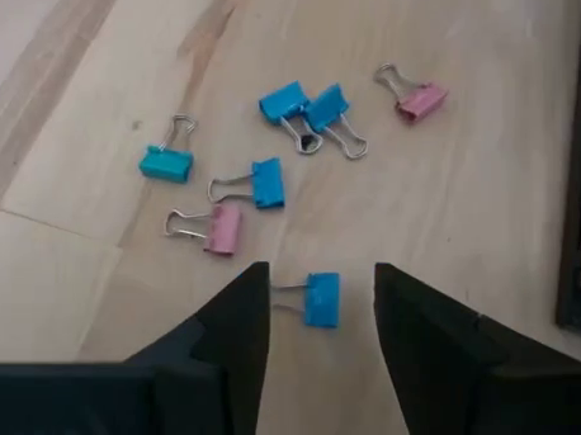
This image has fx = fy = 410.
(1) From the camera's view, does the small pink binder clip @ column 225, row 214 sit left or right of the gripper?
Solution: left
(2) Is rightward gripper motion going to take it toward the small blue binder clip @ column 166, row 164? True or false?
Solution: false
